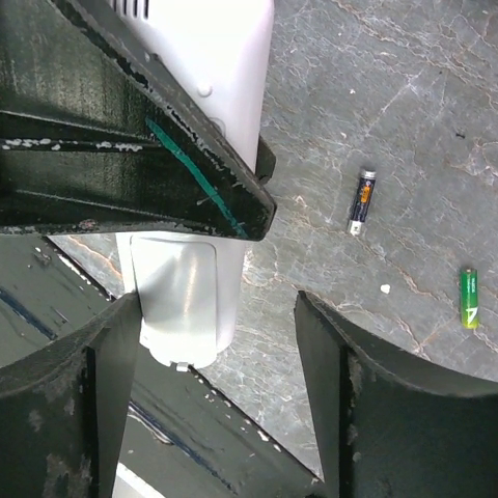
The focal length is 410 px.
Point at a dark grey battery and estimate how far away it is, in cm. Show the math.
Pixel: (367, 176)
Edges: (352, 234), (370, 170)
Span in pixels = √((370 − 352)² + (234 − 170)²) = 66 px
Actual span ≈ 4.3 cm
Depth = focal length × actual span / span in pixels = 410 × 4.3 / 66 = 26.7 cm
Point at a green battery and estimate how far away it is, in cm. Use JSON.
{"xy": [469, 275], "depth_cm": 27.2}
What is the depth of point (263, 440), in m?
0.338
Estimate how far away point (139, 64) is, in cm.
7.9
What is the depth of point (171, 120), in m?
0.089
